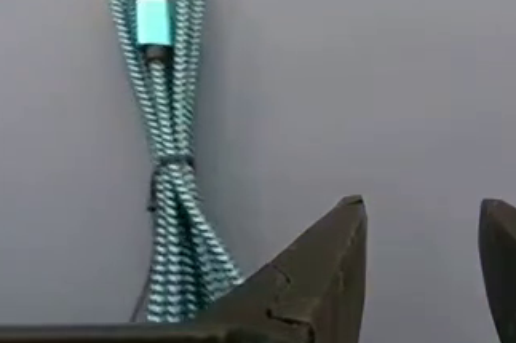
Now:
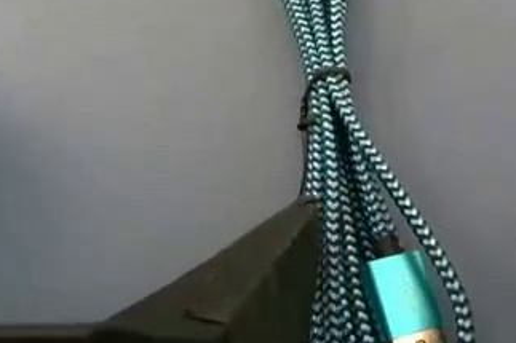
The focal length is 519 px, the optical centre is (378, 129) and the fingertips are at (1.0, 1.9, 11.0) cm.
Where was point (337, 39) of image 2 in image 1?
[181, 125]
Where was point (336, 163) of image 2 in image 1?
[178, 248]
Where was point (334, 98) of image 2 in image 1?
[176, 185]
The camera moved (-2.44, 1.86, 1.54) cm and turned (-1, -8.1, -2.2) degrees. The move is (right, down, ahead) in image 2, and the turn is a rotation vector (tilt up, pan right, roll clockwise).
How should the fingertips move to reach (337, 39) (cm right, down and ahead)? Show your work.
Match in image 1: (181, 125)
Lens distortion: small
Without the rotation = (181, 125) rotated by (1, 8.1, 2.2) degrees = (262, 110)
Shift in x = 262 - 337 = -75 px
Pixels from centre = 262 - 378 = -116 px
Depth = (focal length * move right - pixels from centre * move ahead) / shift = (519 * (-2.44) - (-116) * 1.54) / (-75) = (-1266.36 - (-178.64)) / (-75) = -1087.72 / (-75) = 14.5 cm
Right of the camera = (x - centre x) * depth / focal length = (337 - 378) * 14.5 / 519 = -1.1 cm
Down from the camera = (y - centre y) * depth / focal length = (39 - 129) * 14.5 / 519 = -2.5 cm
From the fingertips = (right, down, depth) - fingertips = (-1.1, -2.5, 14.5) - (1.0, 1.9, 11.0) = (-2.1, -4.4, 3.5) cm
Between the fingers? no
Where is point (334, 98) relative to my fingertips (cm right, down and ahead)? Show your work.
Match in image 1: (176, 185)
Lens distortion: small
Without the rotation = (176, 185) rotated by (1, 8.1, 2.2) degrees = (255, 168)
Shift in x = 255 - 334 = -79 px
Pixels from centre = 255 - 378 = -123 px
Depth = (focal length * move right - pixels from centre * move ahead) / shift = (519 * (-2.44) - (-123) * 1.54) / (-79) = (-1266.36 - (-189.42)) / (-79) = -1076.94 / (-79) = 13.6 cm
Right of the camera = (x - centre x) * depth / focal length = (334 - 378) * 13.6 / 519 = -1.2 cm
Down from the camera = (y - centre y) * depth / focal length = (98 - 129) * 13.6 / 519 = -0.8 cm
From the fingertips = (right, down, depth) - fingertips = (-1.2, -0.8, 13.6) - (1.0, 1.9, 11.0) = (-2.2, -2.7, 2.6) cm
Between the fingers? no
